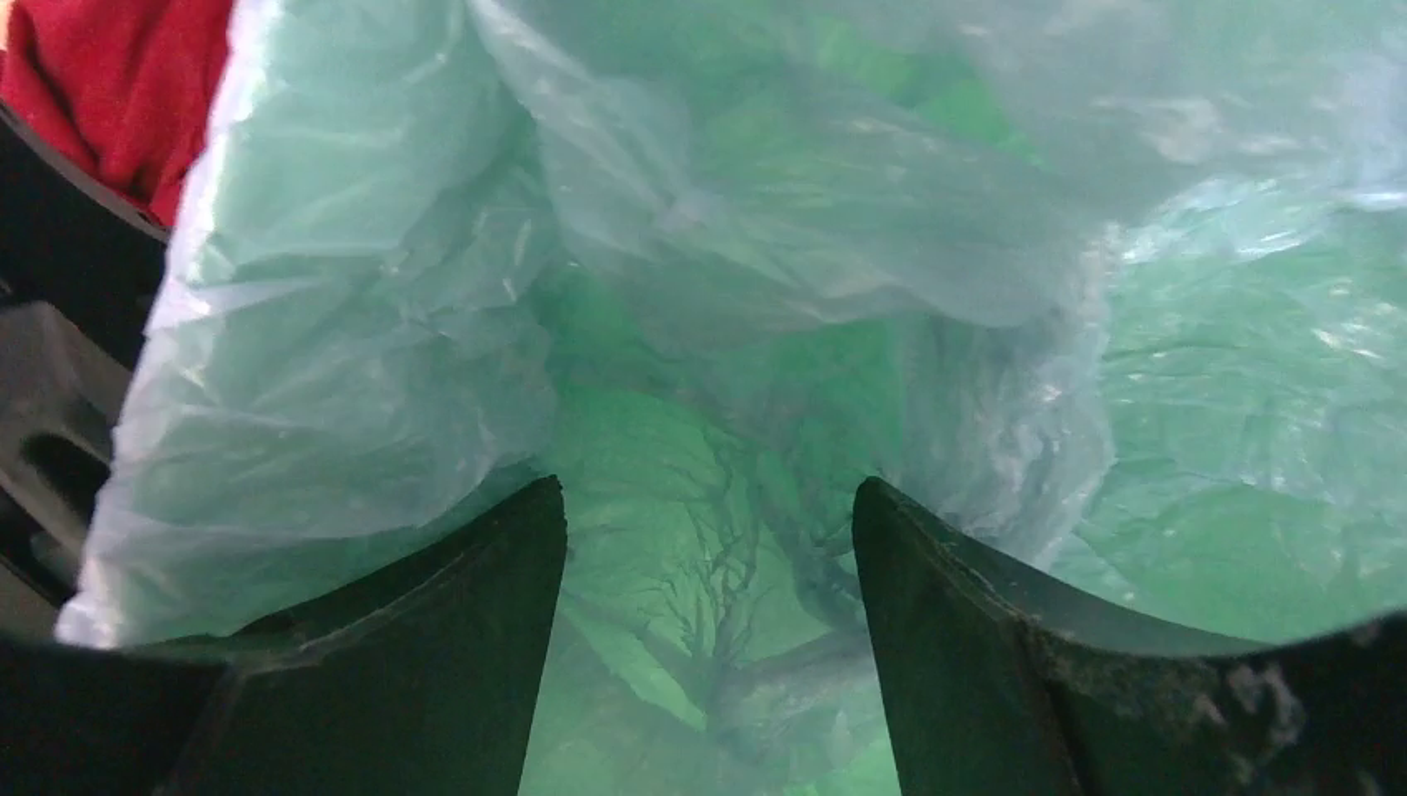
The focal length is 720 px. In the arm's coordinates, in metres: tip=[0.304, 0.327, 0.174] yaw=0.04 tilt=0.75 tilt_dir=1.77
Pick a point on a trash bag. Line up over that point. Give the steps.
Trash bag: pixel (720, 256)
Spot straight below the gripper: (711, 486)
Gap right in the picture ≈ 0.003 m
Gap up in the picture ≈ 0.049 m
Picture right, in the arm's axes = (cos(yaw), sin(yaw)) = (cos(0.04), sin(0.04)) = (0.999, 0.040)
Picture up, in the arm's axes = (-sin(yaw), cos(yaw)) = (-0.040, 0.999)
Move = gap right × picture right + gap up × picture up = 0.003 × (0.999, 0.040) + 0.049 × (-0.040, 0.999) = (0.001, 0.049) m
Goal = tip + move = (0.304, 0.327) + (0.001, 0.049) = (0.305, 0.376) m
Distance to move = √(0.001² + 0.049²) = 0.049 m
Lined up before the move (within 0.02 m)? 0.049 ≥ 0.02, so no
